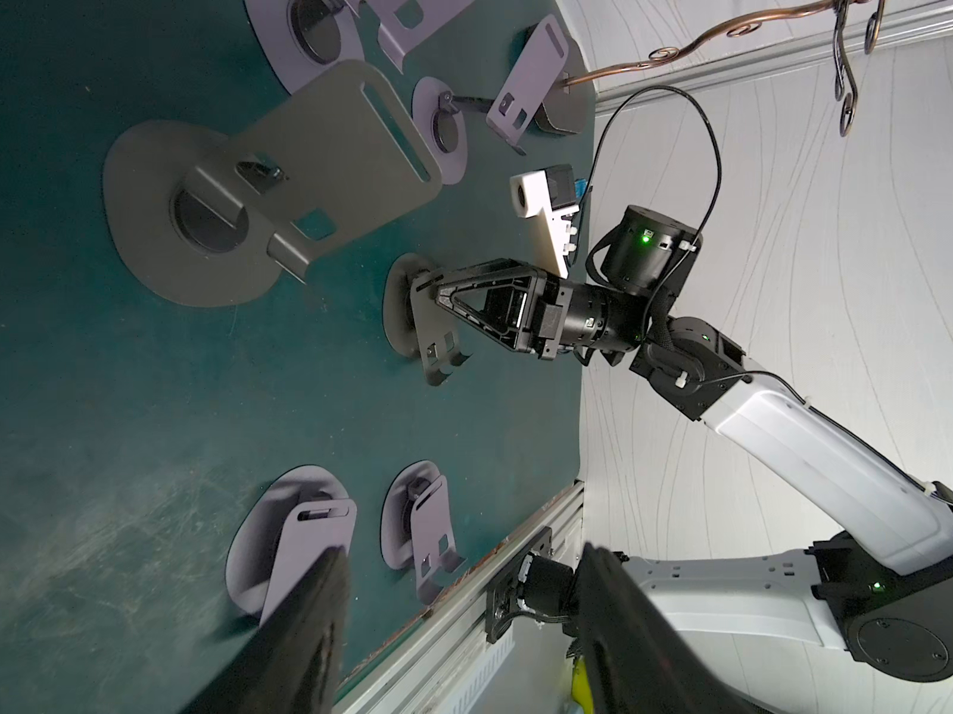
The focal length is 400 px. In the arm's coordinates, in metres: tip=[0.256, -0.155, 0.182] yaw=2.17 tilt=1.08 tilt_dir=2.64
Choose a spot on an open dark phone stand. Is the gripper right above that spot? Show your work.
Open dark phone stand: pixel (301, 179)
Spot straight below the gripper: (149, 450)
Error right in the picture: about 0.024 m
Error up in the picture: about 0.107 m
Picture right, in the arm's axes = (cos(yaw), sin(yaw)) = (cos(2.17), sin(2.17)) = (-0.564, 0.826)
Picture up, in the arm's axes = (-sin(yaw), cos(yaw)) = (-0.826, -0.564)
Move = error right * picture right + error up * picture up = 0.024 * (-0.564, 0.826) + 0.107 * (-0.826, -0.564) = (-0.102, -0.041) m
New position = tip + move = (0.256, -0.155) + (-0.102, -0.041) = (0.154, -0.196) m
Distance to move = sqrt((-0.102)^2 + (-0.041)^2) = 0.110 m
Lined up (within 0.02 m)? 0.110 >= 0.02, so no
